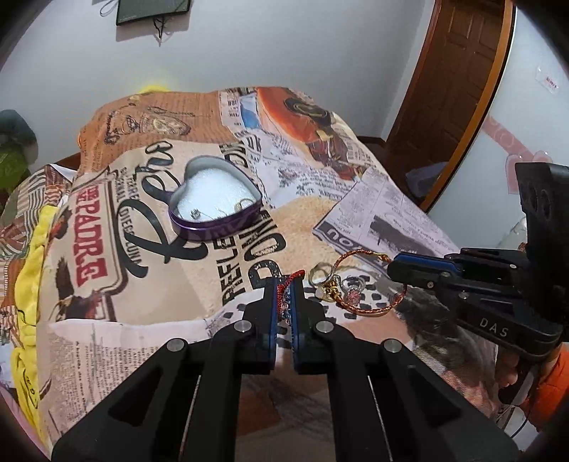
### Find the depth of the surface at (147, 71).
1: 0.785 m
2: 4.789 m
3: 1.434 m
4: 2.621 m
1

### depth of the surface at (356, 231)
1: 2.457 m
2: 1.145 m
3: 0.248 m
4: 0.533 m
3

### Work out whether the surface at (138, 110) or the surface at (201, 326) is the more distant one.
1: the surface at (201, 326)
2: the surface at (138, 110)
2

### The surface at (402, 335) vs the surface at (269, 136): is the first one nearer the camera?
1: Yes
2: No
1

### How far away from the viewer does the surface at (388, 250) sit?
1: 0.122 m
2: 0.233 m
2

